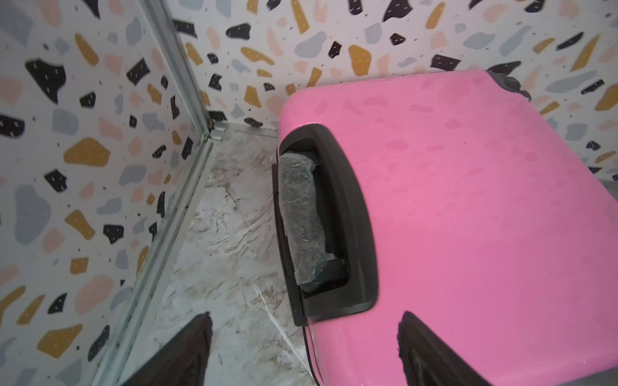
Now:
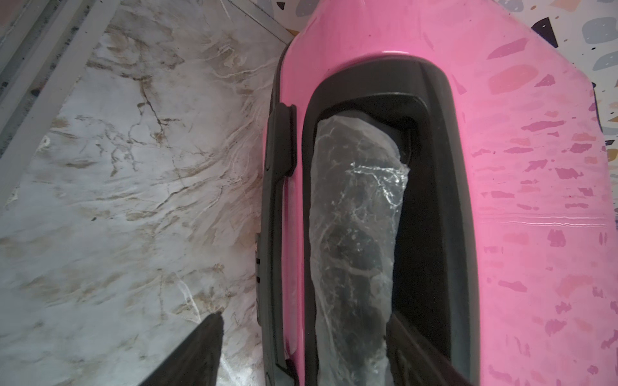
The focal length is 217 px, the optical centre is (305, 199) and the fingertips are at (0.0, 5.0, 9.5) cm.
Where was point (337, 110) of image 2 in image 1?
[284, 154]
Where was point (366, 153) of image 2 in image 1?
[288, 162]
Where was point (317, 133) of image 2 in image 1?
[278, 166]
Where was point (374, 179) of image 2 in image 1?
[296, 170]
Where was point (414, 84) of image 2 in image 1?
[304, 133]
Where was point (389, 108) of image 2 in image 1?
[303, 145]
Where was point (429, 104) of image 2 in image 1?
[313, 136]
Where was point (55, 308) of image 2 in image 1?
[197, 302]
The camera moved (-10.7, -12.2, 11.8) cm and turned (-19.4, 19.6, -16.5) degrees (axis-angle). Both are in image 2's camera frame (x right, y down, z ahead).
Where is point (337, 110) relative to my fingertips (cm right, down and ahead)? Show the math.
Same point in image 1: (284, 154)
Lens distortion: small
Without the rotation = (284, 154) rotated by (19.4, -19.6, 16.5) degrees = (224, 41)
Parallax in x = 224 - 337 = -113 px
Pixels from centre = 224 - 305 = -81 px
Depth = (focal length * move right - pixels from centre * move ahead) / parallax = (217 * (-10.7) - (-81) * 11.8) / (-113) = (-2321.9 - (-955.8)) / (-113) = -1366.1 / (-113) = 12.1 cm
Right of the camera ~ 1.8 cm
Down from the camera ~ -4.6 cm
From the fingertips = (right, down, depth) - fingertips = (1.8, -4.6, 12.1) - (0.0, 5.0, 9.5) = (1.8, -9.6, 2.6) cm
Between the fingers? no
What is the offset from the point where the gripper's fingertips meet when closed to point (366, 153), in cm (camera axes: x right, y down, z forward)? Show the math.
Same point in image 1: (288, 162)
Lens distortion: small
Without the rotation = (288, 162) rotated by (19.4, -19.6, 16.5) degrees = (227, 55)
Parallax in x = 227 - 366 = -139 px
Pixels from centre = 227 - 305 = -78 px
Depth = (focal length * move right - pixels from centre * move ahead) / parallax = (217 * (-10.7) - (-78) * 11.8) / (-139) = (-2321.9 - (-920.4)) / (-139) = -1401.5 / (-139) = 10.1 cm
Right of the camera = (x - centre x) * depth / focal length = (366 - 305) * 10.1 / 217 = 2.8 cm
Down from the camera = (y - centre y) * depth / focal length = (153 - 199) * 10.1 / 217 = -2.1 cm
From the fingertips = (right, down, depth) - fingertips = (2.8, -2.1, 10.1) - (0.0, 5.0, 9.5) = (2.8, -7.1, 0.6) cm
Between the fingers? no
